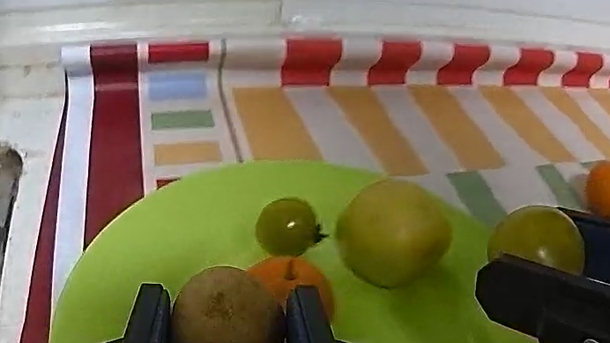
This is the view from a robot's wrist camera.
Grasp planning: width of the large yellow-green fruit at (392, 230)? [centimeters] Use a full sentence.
The width across the large yellow-green fruit at (392, 230) works out to 4.9 centimeters.
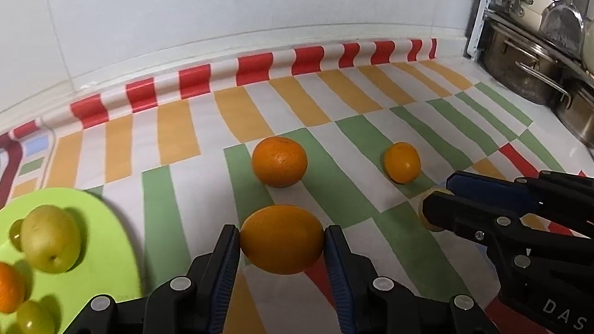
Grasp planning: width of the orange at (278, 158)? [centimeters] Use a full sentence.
The width across the orange at (278, 158) works out to 4.2 centimeters.
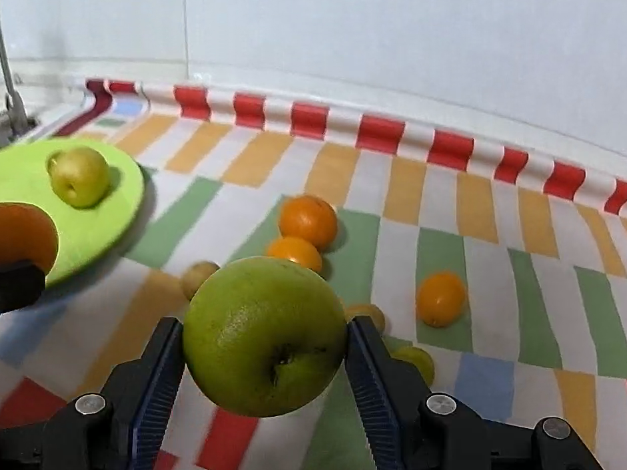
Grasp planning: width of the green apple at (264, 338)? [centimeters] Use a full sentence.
The width across the green apple at (264, 338) works out to 4.5 centimeters.
